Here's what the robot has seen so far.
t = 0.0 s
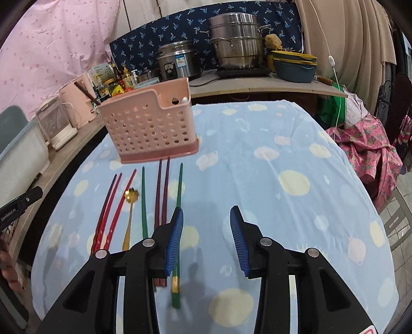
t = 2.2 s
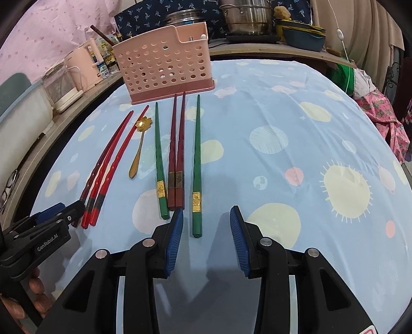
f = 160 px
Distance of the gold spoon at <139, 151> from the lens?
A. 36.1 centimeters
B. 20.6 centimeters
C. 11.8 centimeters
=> B.
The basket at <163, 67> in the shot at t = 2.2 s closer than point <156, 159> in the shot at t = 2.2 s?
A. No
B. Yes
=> A.
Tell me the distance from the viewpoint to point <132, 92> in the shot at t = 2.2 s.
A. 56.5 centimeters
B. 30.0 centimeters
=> B.
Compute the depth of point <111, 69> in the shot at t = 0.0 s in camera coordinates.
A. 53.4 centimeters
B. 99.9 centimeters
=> B.
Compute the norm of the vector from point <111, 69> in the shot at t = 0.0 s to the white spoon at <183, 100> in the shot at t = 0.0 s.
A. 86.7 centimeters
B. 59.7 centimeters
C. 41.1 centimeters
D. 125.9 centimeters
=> D.
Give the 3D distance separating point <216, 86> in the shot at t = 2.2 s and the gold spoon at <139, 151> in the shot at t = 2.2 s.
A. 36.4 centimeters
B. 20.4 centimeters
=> B.
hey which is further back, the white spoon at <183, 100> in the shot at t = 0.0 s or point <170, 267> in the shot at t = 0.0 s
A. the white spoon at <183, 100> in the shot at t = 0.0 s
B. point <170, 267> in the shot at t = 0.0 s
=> A.
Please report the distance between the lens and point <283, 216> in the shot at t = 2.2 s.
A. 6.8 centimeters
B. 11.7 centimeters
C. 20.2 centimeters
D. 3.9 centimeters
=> B.
